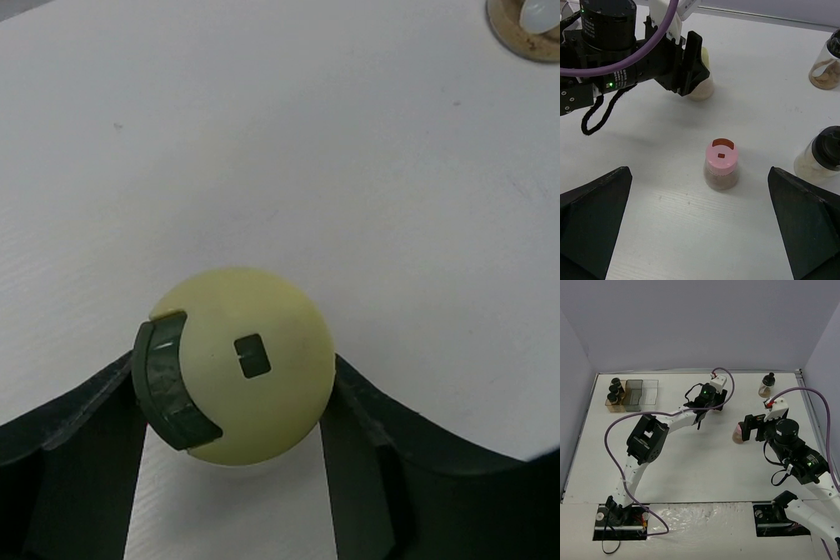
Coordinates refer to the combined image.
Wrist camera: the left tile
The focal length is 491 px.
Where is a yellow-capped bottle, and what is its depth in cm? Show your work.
Pixel: (247, 363)
Endpoints: (133, 367), (334, 367)
Size in pixels = 334 − 133 = 201 px
Actual size ≈ 4.8 cm
Depth = focal length × actual size / size in pixels = 491 × 4.8 / 201 = 11.7 cm
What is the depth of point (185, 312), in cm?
11.8
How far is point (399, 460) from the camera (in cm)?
7.0
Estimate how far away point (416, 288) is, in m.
0.227
